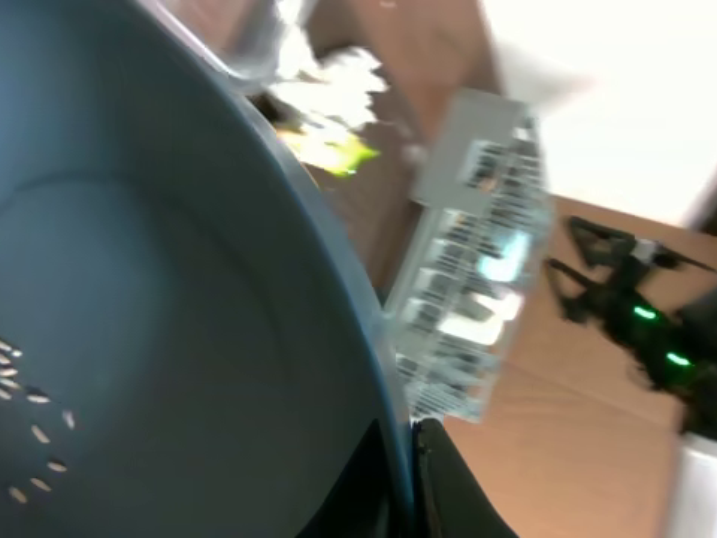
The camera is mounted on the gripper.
The surface at (572, 432) and the bowl at (142, 284): distance? (Unit: millimetres)
Answer:
1074
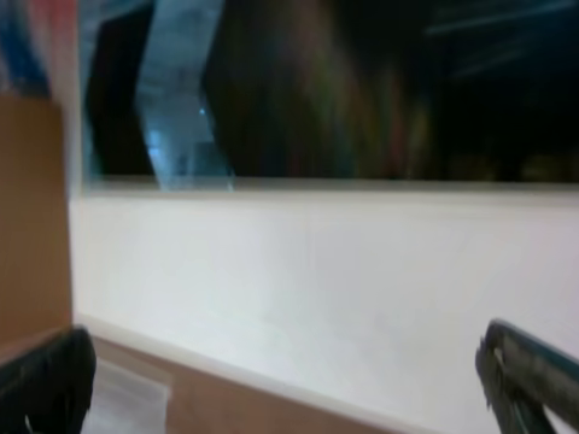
The surface at (0, 165) and the white wall at (320, 289): distance? (Unit: millimetres)
Answer:
786
